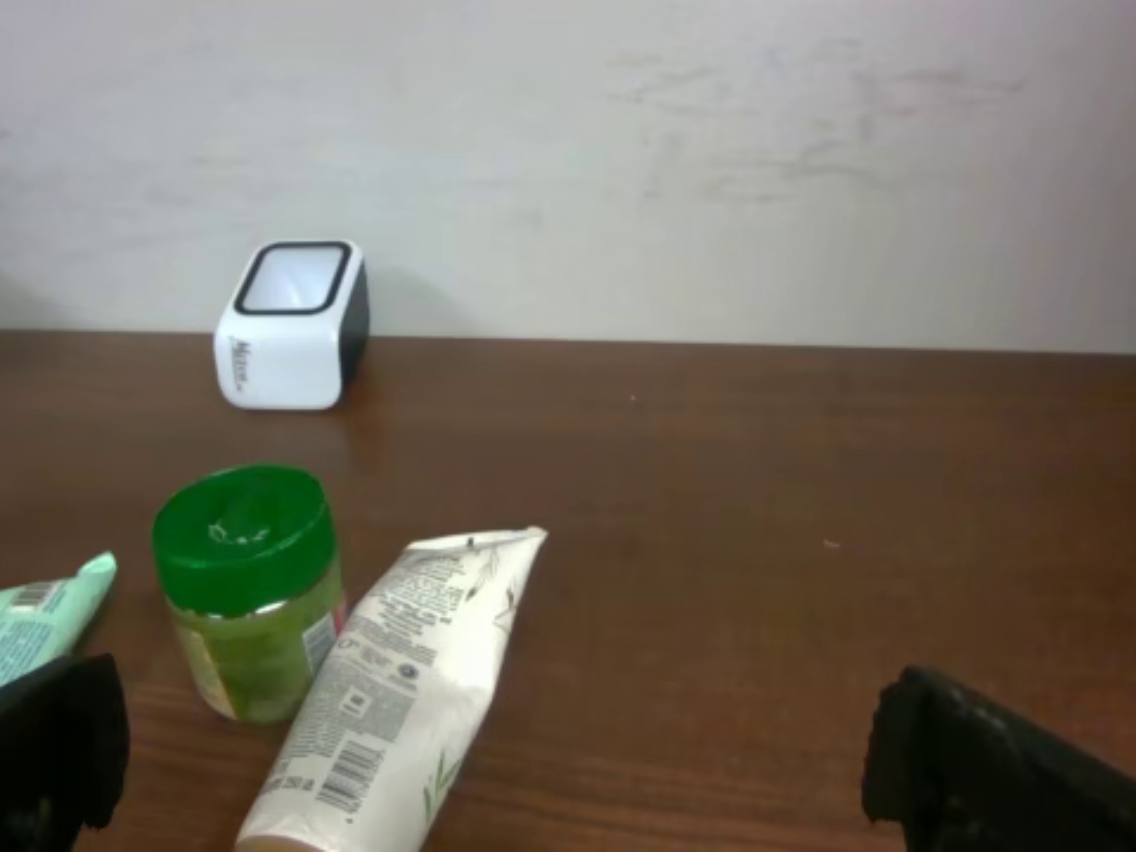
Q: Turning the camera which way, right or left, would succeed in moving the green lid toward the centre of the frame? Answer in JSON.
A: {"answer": "left"}
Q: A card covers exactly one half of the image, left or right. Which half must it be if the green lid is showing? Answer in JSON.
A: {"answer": "right"}
